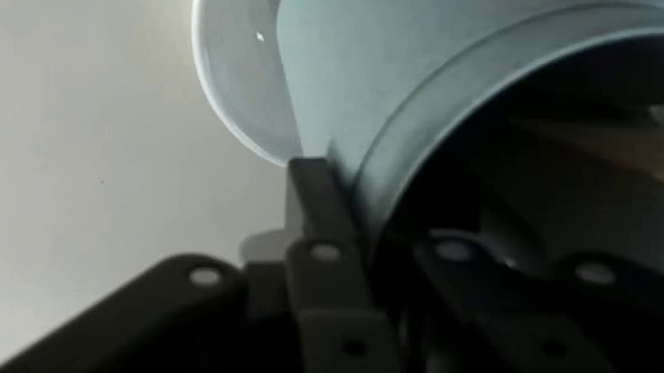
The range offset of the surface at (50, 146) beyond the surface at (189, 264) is 19.5 cm.
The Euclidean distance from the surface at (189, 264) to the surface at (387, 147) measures 4.6 cm.
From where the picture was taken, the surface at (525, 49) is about 14.8 cm away.
